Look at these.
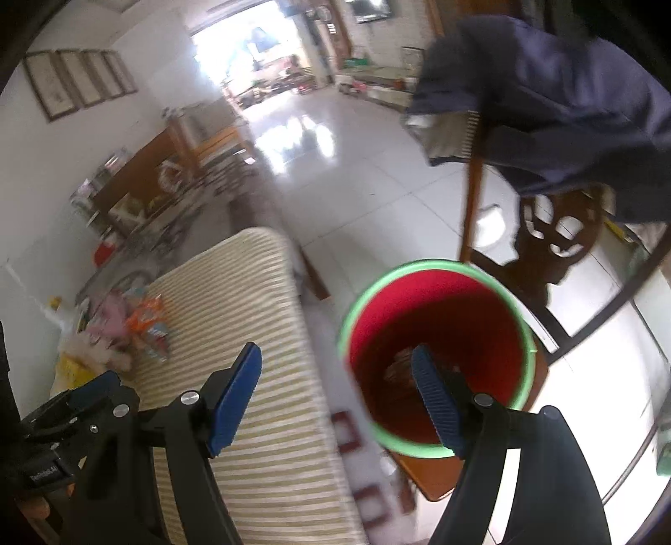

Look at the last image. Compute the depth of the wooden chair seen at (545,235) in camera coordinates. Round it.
13 in
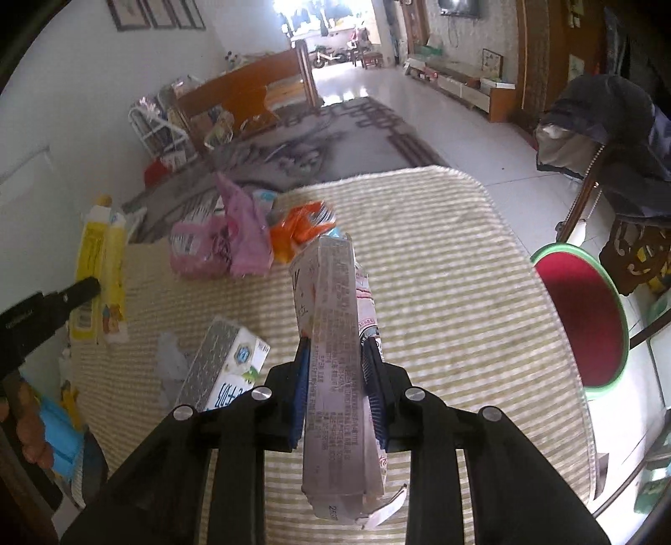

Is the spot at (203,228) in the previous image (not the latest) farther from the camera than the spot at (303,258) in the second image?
Yes
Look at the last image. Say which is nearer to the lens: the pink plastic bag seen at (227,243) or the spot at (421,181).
The pink plastic bag seen at (227,243)
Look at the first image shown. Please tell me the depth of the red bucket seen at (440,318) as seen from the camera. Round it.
16 in
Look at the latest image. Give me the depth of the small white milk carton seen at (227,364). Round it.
7 in
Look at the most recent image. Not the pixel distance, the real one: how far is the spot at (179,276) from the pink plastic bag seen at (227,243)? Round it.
5 in
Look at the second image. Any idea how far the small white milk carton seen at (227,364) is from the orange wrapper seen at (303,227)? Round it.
6 in
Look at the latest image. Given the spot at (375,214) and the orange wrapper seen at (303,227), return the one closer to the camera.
The orange wrapper seen at (303,227)
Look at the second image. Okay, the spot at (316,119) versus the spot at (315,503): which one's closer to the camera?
The spot at (315,503)
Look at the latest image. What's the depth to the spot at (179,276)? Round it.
13 in
